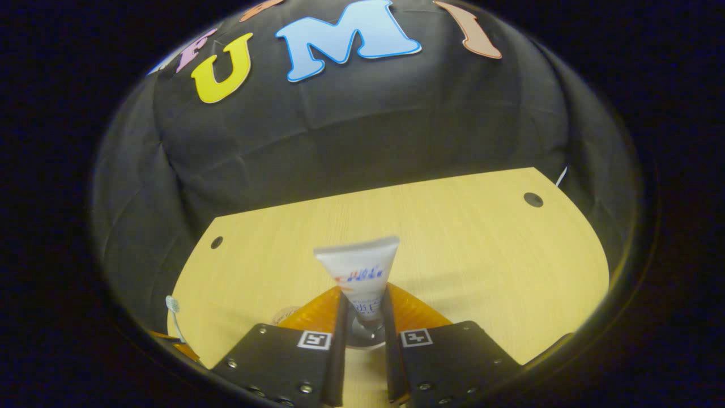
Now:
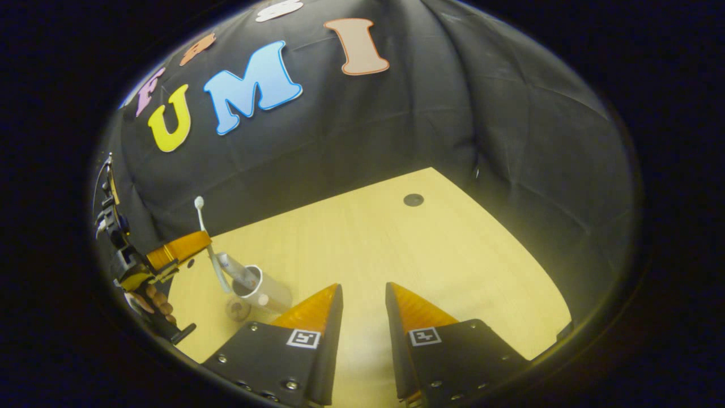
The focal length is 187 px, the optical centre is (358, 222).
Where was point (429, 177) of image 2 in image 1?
[538, 178]
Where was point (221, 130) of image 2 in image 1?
[293, 76]
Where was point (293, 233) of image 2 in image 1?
[395, 219]
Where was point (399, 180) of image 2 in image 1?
[510, 174]
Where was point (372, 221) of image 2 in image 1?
[500, 217]
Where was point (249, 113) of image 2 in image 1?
[341, 59]
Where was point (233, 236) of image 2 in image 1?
[288, 211]
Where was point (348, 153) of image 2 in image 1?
[460, 131]
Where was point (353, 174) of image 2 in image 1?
[460, 157]
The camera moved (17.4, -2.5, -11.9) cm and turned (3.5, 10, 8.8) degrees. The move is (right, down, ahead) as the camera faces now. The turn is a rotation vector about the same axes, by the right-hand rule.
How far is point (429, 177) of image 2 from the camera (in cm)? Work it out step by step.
Match in image 1: (538, 178)
Lens distortion: too large to triangulate
Depth ~ 52.5 cm
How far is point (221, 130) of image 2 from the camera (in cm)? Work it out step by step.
Match in image 1: (293, 76)
Lens distortion: too large to triangulate
Depth ~ 39.9 cm
